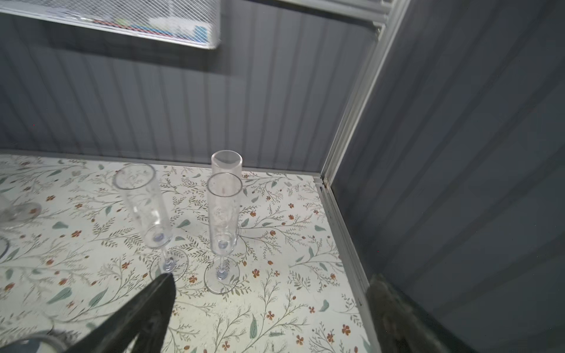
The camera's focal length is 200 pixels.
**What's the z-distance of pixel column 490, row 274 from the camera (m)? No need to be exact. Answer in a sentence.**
Seen from the camera, pixel column 490, row 274 lies at a depth of 0.26 meters.

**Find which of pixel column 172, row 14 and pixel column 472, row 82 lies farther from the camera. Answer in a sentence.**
Of the two, pixel column 172, row 14 and pixel column 472, row 82, the farther is pixel column 172, row 14.

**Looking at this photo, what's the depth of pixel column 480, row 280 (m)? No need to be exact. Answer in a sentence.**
The distance between the lens and pixel column 480, row 280 is 0.27 meters.

